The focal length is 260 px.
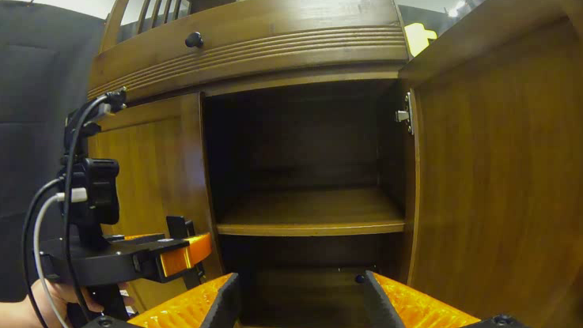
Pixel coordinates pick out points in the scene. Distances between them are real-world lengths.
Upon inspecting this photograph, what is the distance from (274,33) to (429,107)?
225 millimetres

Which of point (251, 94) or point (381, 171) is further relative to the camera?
point (381, 171)

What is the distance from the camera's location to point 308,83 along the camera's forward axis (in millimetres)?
314

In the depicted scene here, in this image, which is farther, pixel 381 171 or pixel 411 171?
pixel 381 171

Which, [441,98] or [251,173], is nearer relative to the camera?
[441,98]

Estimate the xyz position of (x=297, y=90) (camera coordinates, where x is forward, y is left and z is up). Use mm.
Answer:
(378, -9, 129)

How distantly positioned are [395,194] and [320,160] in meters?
0.28

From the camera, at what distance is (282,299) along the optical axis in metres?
0.52

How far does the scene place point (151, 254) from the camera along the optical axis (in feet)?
0.68

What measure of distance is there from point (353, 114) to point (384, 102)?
19.2cm

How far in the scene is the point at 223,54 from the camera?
0.32 metres

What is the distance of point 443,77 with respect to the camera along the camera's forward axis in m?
0.19

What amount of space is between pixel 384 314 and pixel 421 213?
20.9 cm

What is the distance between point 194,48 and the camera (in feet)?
1.06

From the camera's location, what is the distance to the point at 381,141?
0.57 meters

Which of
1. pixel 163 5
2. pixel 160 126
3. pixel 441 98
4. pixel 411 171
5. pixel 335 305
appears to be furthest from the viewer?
pixel 163 5

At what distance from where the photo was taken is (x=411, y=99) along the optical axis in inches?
10.52

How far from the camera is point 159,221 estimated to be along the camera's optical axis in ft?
1.16

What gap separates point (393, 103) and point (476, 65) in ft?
0.80

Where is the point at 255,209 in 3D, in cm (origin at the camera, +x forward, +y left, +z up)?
(42.9, 6.3, -8.9)

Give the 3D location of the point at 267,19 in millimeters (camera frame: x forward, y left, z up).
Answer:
(303, 35, 230)

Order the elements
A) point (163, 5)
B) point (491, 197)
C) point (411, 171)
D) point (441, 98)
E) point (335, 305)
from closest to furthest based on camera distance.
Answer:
1. point (491, 197)
2. point (441, 98)
3. point (411, 171)
4. point (335, 305)
5. point (163, 5)

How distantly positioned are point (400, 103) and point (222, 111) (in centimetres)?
28.8
